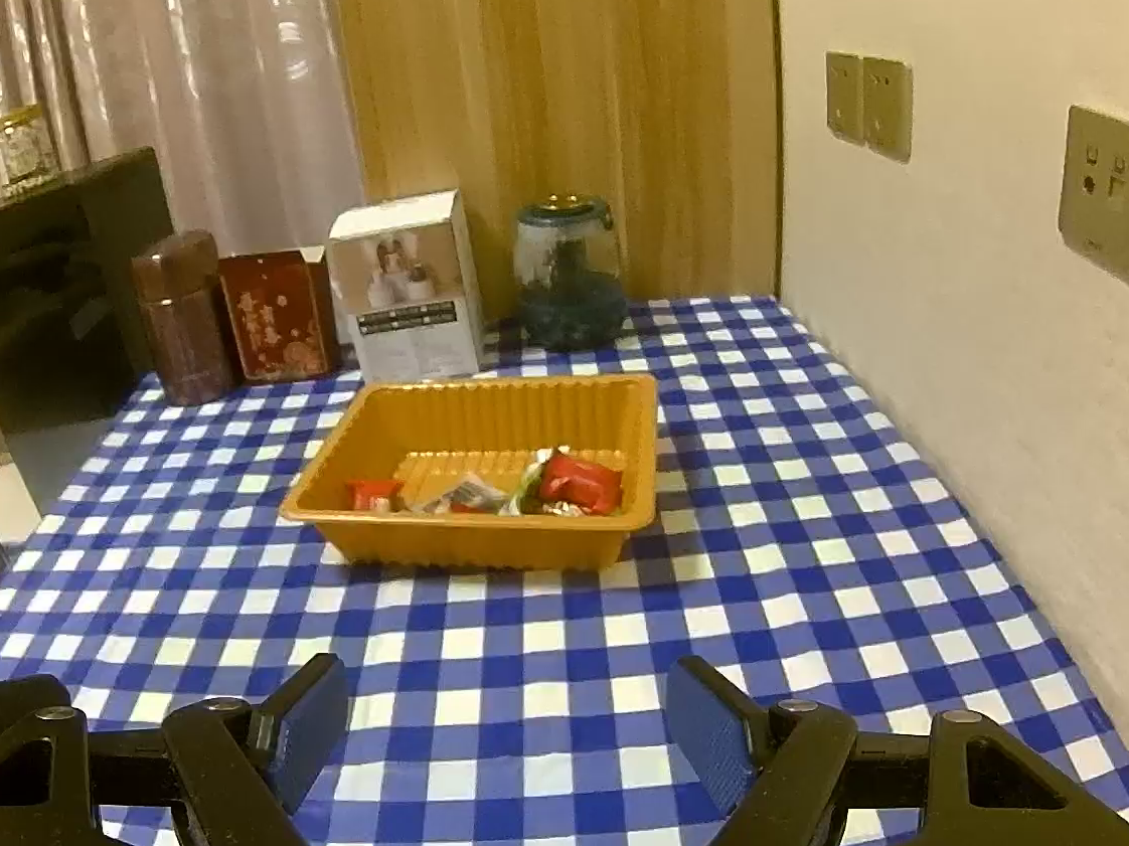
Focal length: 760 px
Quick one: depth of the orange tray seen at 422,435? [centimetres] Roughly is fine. about 70 cm
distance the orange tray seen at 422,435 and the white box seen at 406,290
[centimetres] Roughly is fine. about 18 cm
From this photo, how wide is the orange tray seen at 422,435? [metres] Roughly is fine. about 0.27 m
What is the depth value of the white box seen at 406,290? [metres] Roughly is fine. about 0.77 m
